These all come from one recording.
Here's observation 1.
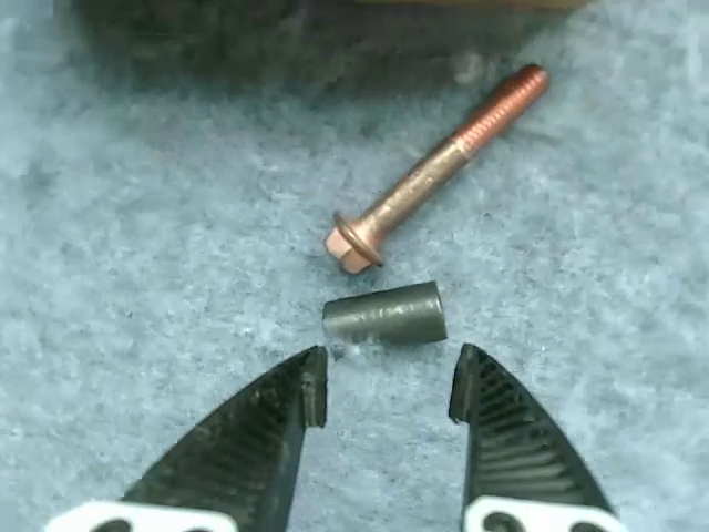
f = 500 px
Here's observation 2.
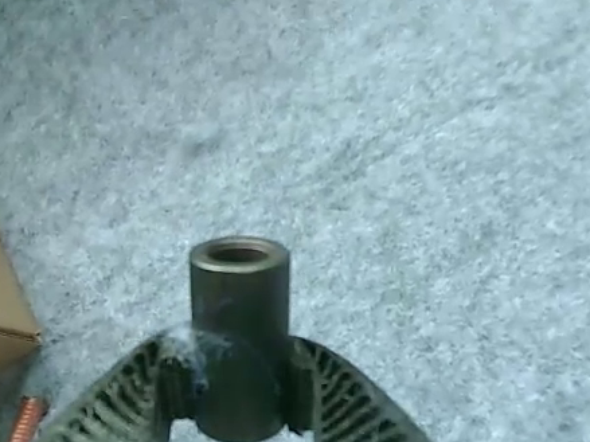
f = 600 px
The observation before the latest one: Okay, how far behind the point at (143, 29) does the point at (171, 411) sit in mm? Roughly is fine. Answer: About 25 mm.
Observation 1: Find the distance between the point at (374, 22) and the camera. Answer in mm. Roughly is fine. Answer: About 138 mm.
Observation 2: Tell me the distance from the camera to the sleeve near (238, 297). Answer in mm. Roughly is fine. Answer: About 99 mm.
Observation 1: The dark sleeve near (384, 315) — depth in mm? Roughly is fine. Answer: About 141 mm.
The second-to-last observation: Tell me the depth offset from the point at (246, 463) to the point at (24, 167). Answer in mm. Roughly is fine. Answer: About 69 mm.
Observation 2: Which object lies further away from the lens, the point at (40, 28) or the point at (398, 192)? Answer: The point at (40, 28).
